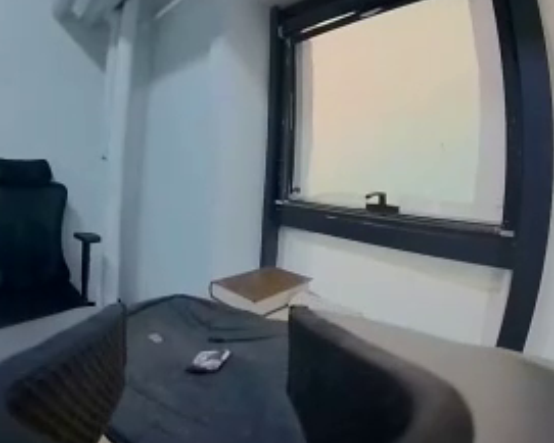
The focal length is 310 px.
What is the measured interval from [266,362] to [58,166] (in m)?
1.618

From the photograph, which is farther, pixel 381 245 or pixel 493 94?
pixel 381 245

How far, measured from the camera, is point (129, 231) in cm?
154.3

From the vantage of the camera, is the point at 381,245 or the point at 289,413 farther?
the point at 381,245

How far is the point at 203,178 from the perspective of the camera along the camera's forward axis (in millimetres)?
1157

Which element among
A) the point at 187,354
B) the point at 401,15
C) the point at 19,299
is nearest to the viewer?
the point at 187,354

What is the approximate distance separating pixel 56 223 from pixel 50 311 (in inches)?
19.34

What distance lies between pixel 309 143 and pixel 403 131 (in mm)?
379

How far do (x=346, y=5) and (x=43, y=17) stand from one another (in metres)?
1.627

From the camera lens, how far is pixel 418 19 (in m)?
0.845

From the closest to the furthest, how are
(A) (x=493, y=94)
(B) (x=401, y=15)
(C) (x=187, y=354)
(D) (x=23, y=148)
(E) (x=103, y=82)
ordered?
(C) (x=187, y=354) < (A) (x=493, y=94) < (B) (x=401, y=15) < (D) (x=23, y=148) < (E) (x=103, y=82)

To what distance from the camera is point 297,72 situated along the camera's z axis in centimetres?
117.2

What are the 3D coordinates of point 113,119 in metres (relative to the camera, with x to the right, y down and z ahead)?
(-0.783, -0.479, 1.289)

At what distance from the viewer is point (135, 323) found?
1.657ft

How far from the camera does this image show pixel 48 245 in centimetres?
129.6

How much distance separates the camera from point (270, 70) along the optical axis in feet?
3.835

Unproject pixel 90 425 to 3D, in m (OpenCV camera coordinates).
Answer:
(-0.048, 0.061, 0.072)

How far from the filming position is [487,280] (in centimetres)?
81.2

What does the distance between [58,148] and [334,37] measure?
152.0 cm

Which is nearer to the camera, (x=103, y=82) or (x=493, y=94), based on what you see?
(x=493, y=94)

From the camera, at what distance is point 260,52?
1.125 meters

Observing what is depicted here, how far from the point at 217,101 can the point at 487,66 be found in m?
0.884

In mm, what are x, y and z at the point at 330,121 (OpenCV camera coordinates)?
(210, -371, 1142)
